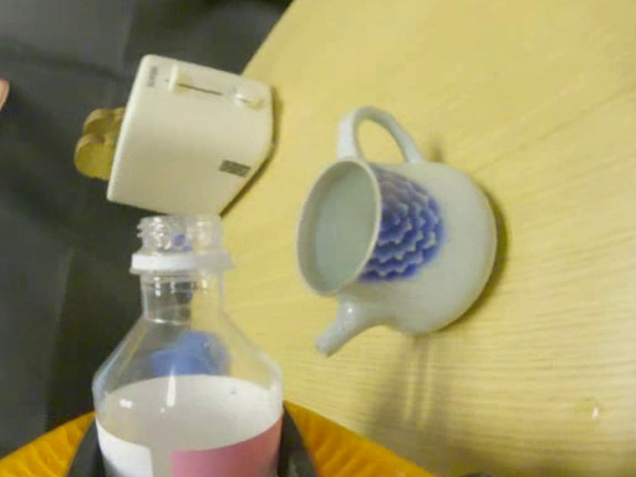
> Please verify whether the lens is less than 29 inches from the spot at pixel (127, 113).
Options: No | Yes
Yes
> Please verify whether the lens is less than 2 inches from the bottle at (188, 430).
Options: Yes | No
No
> Please verify whether the lens is less than 6 inches from the spot at pixel (60, 460).
Options: Yes | No
Yes
> Please verify whether the lens is less than 13 inches from the spot at pixel (513, 306).
Options: No | Yes
Yes
